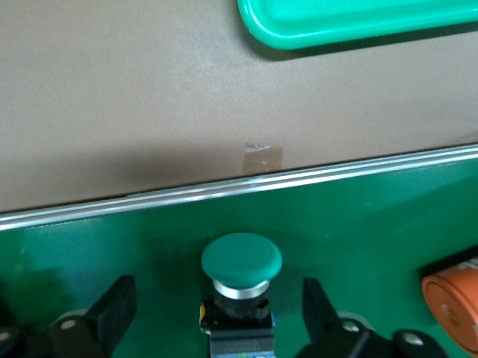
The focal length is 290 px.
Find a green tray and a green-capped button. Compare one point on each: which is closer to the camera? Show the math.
Green tray: pixel (284, 24), depth ≈ 19.2 cm
Green-capped button: pixel (241, 260), depth ≈ 14.6 cm
Compare the depths: 14.6 < 19.2
Closer to the camera: green-capped button
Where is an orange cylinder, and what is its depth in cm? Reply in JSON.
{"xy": [450, 290], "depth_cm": 16.0}
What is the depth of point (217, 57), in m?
0.200
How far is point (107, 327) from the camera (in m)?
0.119
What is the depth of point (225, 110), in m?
0.209
